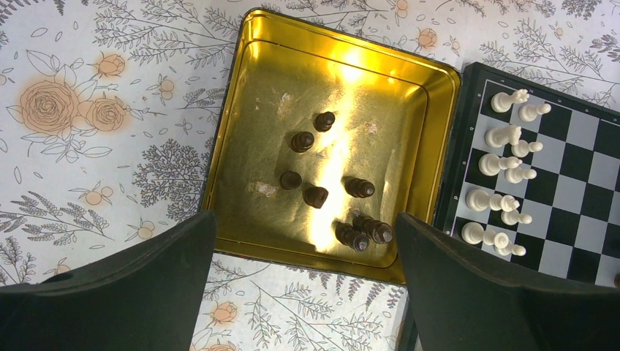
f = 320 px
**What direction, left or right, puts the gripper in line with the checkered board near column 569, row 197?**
right

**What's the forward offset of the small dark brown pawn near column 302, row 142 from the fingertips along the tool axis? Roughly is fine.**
~9 cm

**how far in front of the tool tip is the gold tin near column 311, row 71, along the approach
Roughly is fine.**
~16 cm

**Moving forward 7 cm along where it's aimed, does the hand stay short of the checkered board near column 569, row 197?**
yes

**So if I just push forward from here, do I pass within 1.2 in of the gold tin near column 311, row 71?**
yes

